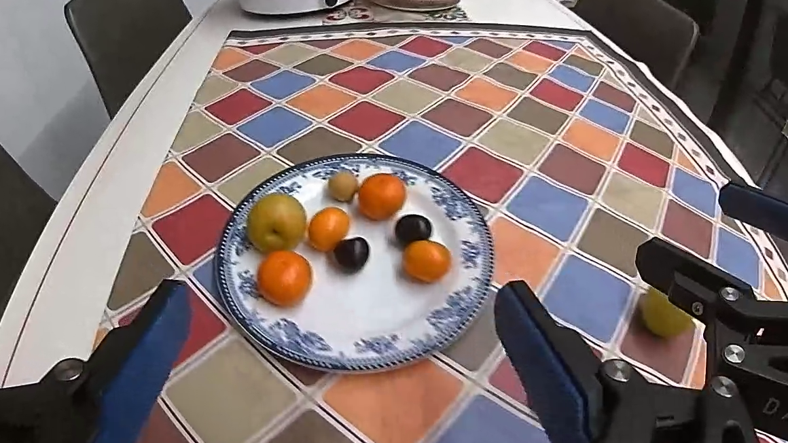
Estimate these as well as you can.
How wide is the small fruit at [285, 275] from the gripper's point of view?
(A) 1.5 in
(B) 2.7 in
A
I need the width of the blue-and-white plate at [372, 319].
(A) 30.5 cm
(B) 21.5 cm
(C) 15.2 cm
B
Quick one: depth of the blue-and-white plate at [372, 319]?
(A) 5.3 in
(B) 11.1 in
B
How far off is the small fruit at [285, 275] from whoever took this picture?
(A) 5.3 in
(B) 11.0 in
B
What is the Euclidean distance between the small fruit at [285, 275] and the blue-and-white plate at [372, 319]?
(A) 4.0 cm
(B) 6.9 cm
B
